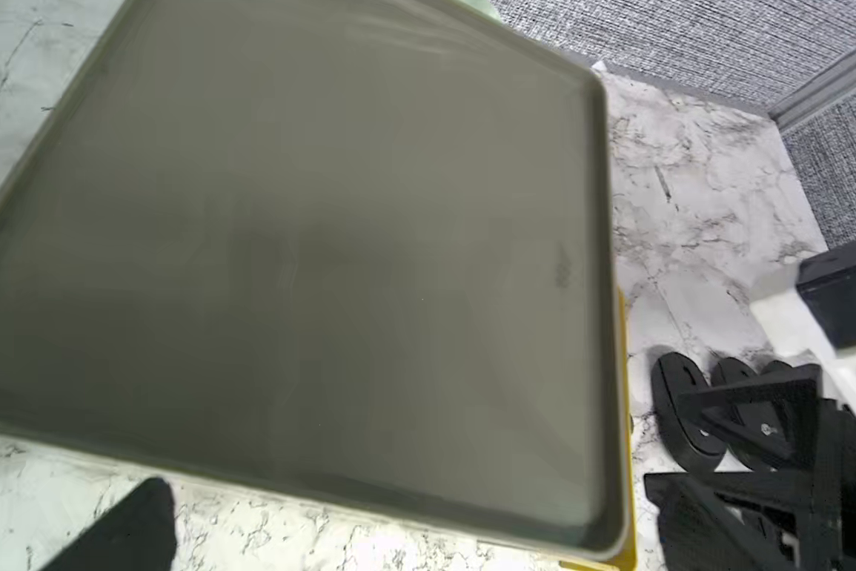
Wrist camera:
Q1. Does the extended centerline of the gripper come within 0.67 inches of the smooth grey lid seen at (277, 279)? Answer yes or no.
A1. no

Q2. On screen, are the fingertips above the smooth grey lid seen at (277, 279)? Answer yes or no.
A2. no

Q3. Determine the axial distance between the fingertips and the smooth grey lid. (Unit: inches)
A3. 2.6

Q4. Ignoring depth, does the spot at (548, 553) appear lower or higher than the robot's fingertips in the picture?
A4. lower

